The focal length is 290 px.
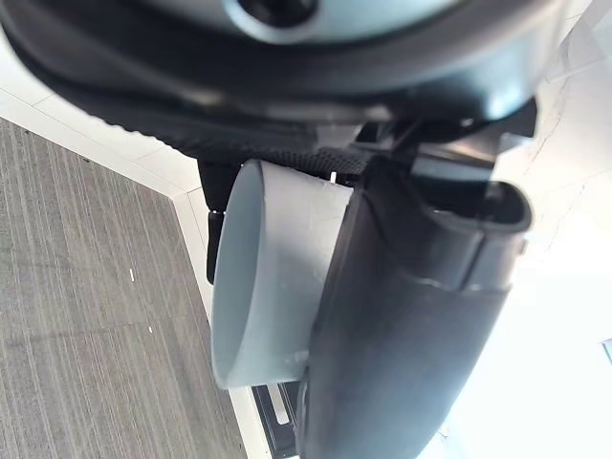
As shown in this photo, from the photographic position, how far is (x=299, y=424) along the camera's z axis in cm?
8.0

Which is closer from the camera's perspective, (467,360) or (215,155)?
(467,360)

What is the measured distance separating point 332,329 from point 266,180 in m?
0.050

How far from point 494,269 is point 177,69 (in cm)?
5.9

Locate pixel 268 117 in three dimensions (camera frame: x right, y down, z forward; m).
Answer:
(-0.008, -0.020, 0.048)

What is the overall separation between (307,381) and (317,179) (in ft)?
0.212

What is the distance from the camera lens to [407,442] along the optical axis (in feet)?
0.208

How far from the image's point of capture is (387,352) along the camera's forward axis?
0.055 meters

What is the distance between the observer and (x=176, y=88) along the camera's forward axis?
4.6cm

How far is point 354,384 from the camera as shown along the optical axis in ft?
0.199

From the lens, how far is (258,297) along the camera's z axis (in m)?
0.080

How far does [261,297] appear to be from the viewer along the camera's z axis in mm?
81

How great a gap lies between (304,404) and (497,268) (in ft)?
0.193

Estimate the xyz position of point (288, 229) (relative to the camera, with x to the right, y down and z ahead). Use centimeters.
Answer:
(-0.9, -0.3, 8.4)

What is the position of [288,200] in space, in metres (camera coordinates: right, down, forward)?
(-0.009, -0.012, 0.088)

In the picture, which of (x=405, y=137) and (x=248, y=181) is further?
(x=248, y=181)

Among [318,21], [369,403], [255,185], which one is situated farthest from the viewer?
[255,185]

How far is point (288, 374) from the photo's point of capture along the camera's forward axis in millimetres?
88

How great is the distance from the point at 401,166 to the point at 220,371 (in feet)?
0.362

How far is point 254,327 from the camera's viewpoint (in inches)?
3.23

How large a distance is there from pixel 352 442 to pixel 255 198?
0.083 meters

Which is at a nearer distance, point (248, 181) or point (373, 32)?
point (373, 32)

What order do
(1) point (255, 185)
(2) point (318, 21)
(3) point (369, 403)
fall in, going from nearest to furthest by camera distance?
(2) point (318, 21) → (3) point (369, 403) → (1) point (255, 185)
